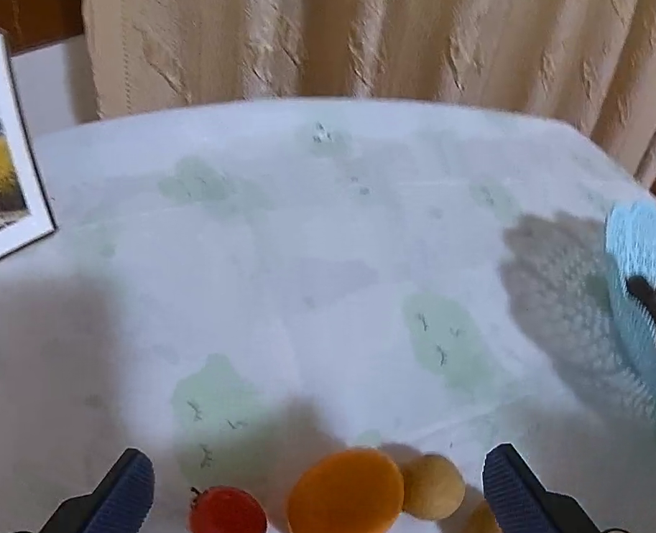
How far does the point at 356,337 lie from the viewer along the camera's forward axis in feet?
0.712

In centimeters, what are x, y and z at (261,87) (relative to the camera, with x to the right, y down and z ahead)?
(-7.9, -22.2, 50.8)

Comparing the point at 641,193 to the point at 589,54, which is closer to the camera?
the point at 641,193

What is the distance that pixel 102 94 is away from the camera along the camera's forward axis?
457 millimetres

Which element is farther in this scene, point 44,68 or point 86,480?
point 44,68

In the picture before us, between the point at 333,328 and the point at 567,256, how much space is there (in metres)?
0.194

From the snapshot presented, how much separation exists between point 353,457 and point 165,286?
141 millimetres

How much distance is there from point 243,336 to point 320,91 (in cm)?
50.0

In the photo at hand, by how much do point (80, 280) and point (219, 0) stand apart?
39.7cm

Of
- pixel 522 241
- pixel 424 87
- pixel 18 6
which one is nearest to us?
pixel 522 241

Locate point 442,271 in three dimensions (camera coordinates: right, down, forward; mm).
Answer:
(69, 2, 262)

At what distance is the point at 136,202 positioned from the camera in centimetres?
27.9

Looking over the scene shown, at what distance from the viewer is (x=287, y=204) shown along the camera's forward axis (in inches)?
11.49

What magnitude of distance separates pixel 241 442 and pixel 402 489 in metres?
0.069

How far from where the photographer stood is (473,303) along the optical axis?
0.245m

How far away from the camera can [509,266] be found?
0.905 feet

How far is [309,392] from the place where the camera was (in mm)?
191

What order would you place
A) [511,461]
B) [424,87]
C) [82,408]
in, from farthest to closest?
[424,87] → [82,408] → [511,461]

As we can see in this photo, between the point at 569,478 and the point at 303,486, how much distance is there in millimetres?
130

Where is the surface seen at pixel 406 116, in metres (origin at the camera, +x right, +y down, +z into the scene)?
(0.074, -0.144, 0.402)

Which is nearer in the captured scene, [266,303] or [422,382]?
[422,382]

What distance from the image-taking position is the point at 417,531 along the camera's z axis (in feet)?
0.485

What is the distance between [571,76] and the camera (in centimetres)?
71.1
